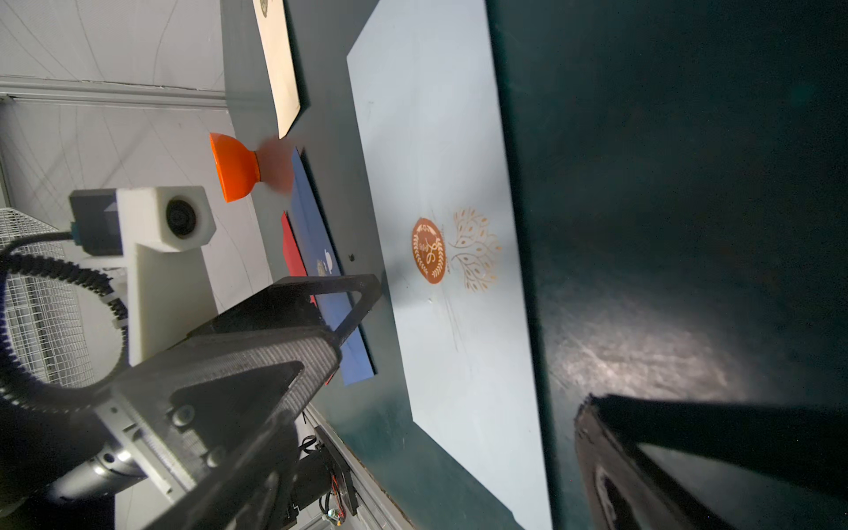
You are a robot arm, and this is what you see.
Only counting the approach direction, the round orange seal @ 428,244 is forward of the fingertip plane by 7 centimetres.
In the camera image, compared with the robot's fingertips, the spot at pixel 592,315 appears higher.
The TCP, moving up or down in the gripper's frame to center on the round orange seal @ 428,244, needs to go 3 centimetres up.
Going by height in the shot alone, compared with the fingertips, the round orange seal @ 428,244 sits higher.
